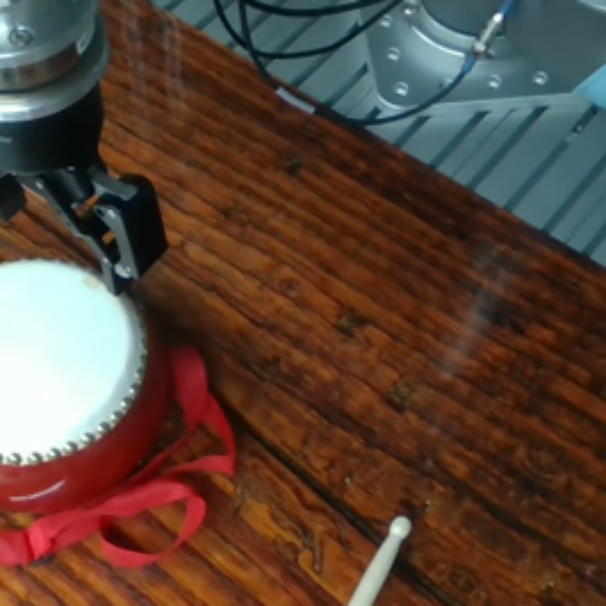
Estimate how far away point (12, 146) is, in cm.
51.6
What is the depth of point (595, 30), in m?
0.85
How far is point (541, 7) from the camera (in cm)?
89.1
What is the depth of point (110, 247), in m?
0.59
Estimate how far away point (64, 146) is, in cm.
52.6
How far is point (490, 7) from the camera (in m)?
0.93
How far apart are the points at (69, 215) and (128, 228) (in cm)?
4.0
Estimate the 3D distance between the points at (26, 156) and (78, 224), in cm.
6.1
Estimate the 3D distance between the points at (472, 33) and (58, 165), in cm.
58.2
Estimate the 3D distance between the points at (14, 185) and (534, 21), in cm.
49.5
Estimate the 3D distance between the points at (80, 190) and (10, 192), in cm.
11.2
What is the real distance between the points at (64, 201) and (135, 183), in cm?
4.7
